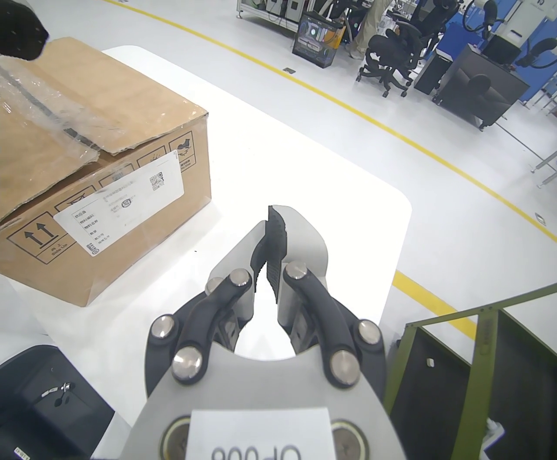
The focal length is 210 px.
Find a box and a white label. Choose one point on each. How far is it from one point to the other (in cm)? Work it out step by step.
Box: pixel (105, 157), depth ≈ 18.2 cm
White label: pixel (99, 219), depth ≈ 20.2 cm
Gap in the image plane ≈ 5.9 cm
Depth gap = 20.2 − 18.2 = 2.0 cm
Distance = √(gap in the image plane² + depth gap²) = √(5.9² + 2.0²) = 6.2 cm
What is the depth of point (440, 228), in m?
1.38
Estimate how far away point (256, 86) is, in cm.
188.1
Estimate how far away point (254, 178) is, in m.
0.42
